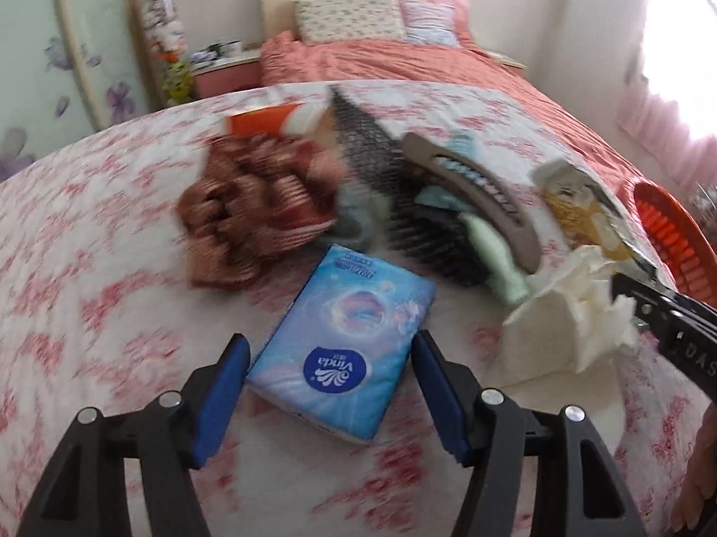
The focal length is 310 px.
A gripper closing on the blue Vinda tissue pack needs an opening of about 4.9 centimeters.
Taking depth into account, the blue Vinda tissue pack near (x=332, y=363) and the nightstand near (x=239, y=73) are 184.5 centimeters apart.
The distance from the camera to the nightstand near (x=239, y=73) is 144.7 centimeters.
